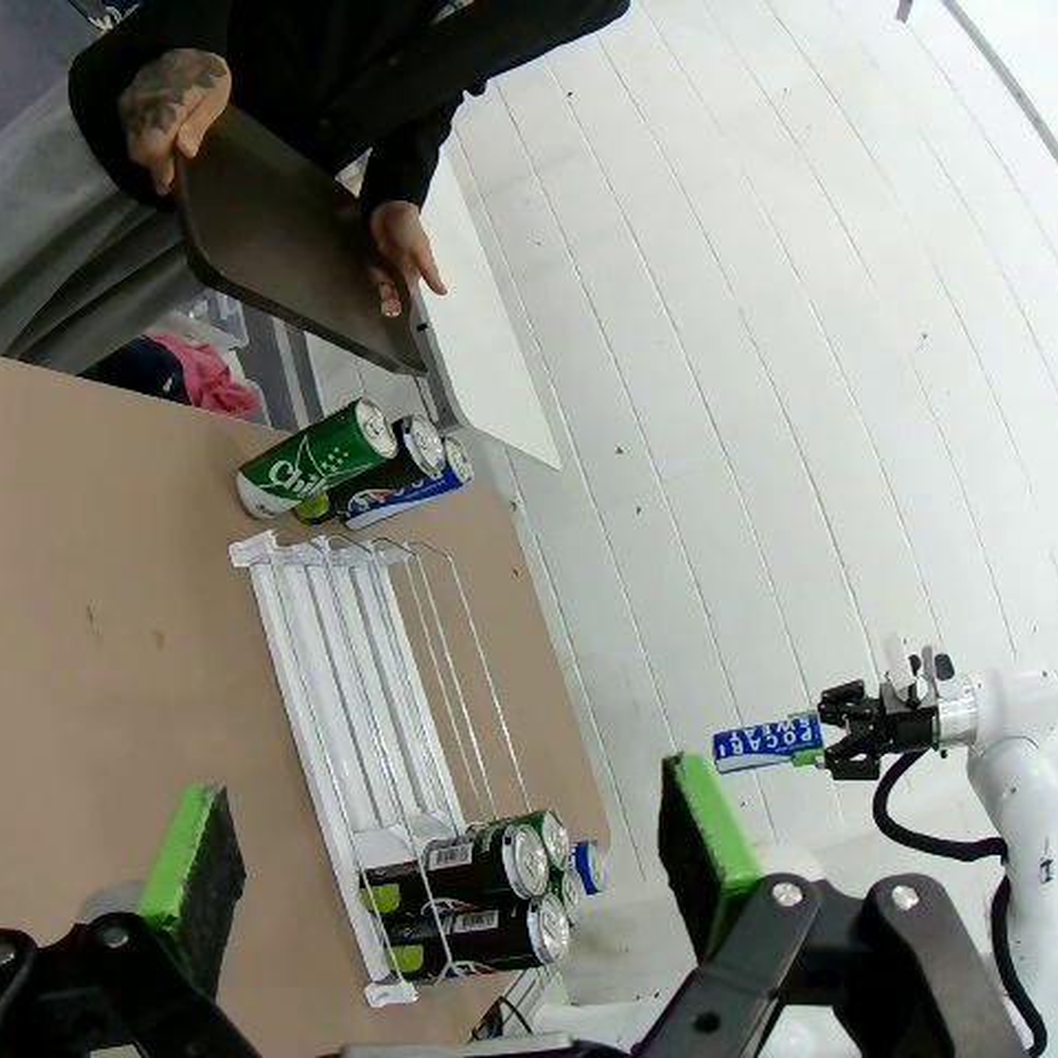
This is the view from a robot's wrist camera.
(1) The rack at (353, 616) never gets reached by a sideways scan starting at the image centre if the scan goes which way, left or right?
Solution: right
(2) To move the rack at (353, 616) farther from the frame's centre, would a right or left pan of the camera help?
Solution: right
